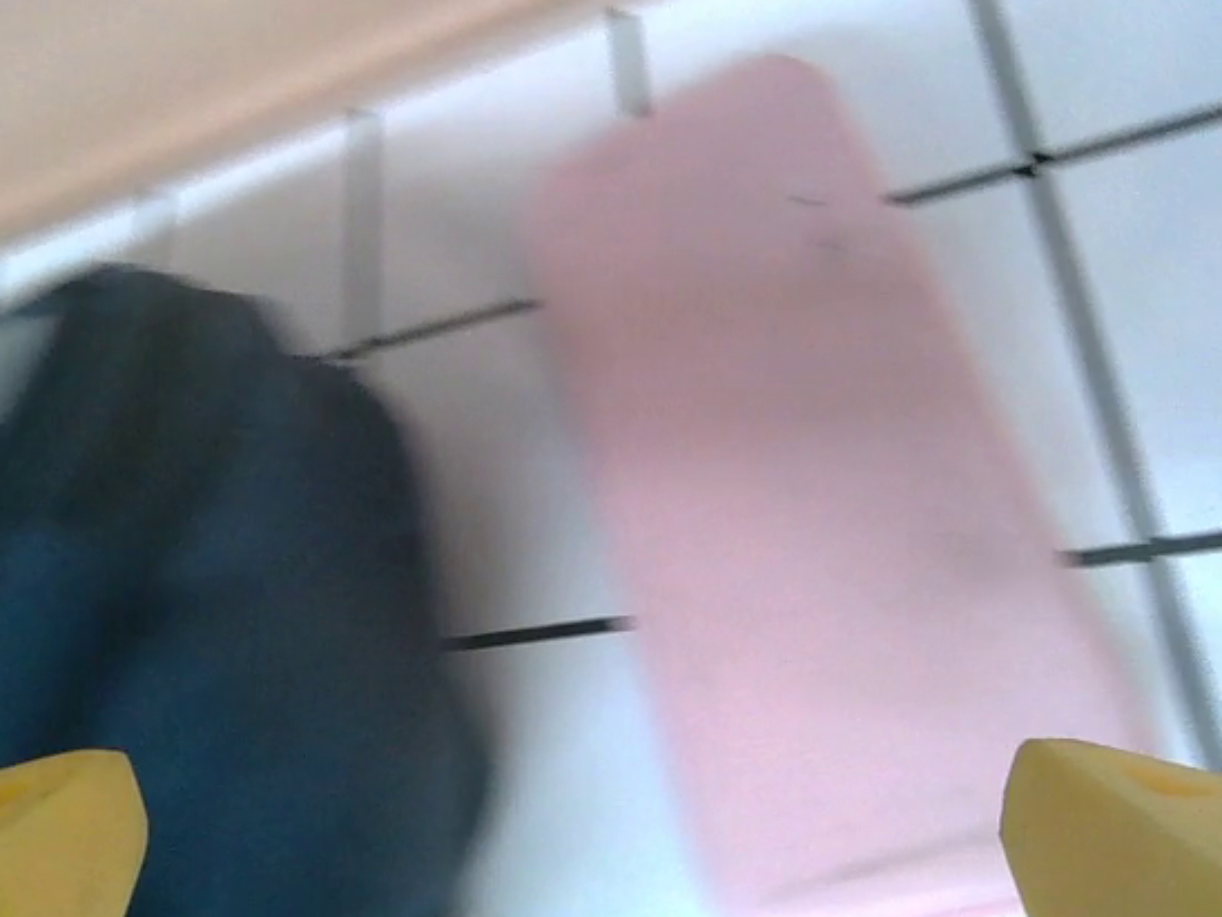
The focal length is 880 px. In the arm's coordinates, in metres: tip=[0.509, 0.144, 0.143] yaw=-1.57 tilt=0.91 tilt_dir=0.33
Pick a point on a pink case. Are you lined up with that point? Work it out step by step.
Pink case: at (859, 614)
Spot straight below the gripper: (768, 805)
Offset right in the image ≈ 0.024 m
Offset up in the image ≈ 0.039 m
Image right, in the arm's axes = (cos(yaw), sin(yaw)) = (cos(-1.57), sin(-1.57)) = (0.001, -1.000)
Image up, in the arm's axes = (-sin(yaw), cos(yaw)) = (1.000, 0.001)
Move = offset right · image right + offset up · image up = 0.024 · (0.001, -1.000) + 0.039 · (1.000, 0.001) = (0.039, -0.024) m
Goal = tip + move = (0.509, 0.144) + (0.039, -0.024) = (0.548, 0.120) m
Distance to move = √(0.039² + (-0.024)²) = 0.046 m
Lined up (within 0.02 m)? 0.046 ≥ 0.02, so no
